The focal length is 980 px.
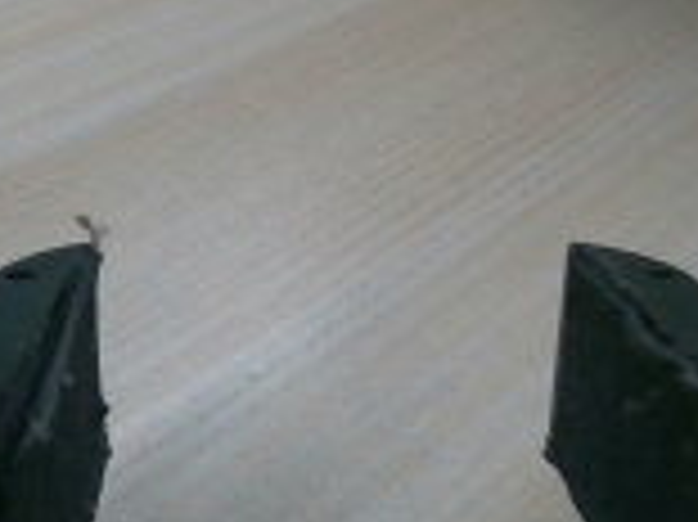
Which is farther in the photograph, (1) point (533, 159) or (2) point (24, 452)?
(1) point (533, 159)

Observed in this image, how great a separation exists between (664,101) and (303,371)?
10.6cm

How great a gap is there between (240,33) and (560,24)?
7.2 cm

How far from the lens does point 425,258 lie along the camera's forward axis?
0.522 ft

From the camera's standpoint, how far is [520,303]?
6.29 inches

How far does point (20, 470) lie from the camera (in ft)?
0.227

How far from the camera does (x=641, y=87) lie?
0.671 feet

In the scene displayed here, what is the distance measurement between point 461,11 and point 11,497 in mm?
158

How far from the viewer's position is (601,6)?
218 millimetres

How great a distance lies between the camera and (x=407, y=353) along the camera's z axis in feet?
0.483

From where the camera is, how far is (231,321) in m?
0.141

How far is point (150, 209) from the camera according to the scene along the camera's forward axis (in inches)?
5.84

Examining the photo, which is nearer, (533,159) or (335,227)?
(335,227)

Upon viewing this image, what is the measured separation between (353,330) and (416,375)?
0.011 meters

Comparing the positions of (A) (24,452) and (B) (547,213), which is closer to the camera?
(A) (24,452)

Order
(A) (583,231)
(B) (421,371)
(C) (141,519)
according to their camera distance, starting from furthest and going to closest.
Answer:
(A) (583,231) > (B) (421,371) > (C) (141,519)

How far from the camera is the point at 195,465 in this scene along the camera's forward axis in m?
0.126

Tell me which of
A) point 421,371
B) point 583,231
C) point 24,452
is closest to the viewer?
point 24,452

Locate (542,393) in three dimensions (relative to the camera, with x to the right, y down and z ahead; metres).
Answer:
(0.029, 0.020, 0.150)

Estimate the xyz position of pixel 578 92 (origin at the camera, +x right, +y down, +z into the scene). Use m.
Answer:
(0.045, -0.033, 0.197)

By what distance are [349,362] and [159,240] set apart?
1.32 inches

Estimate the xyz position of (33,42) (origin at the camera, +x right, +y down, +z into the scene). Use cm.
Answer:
(-5.4, -3.7, 16.2)

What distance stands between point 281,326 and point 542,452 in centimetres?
4.2
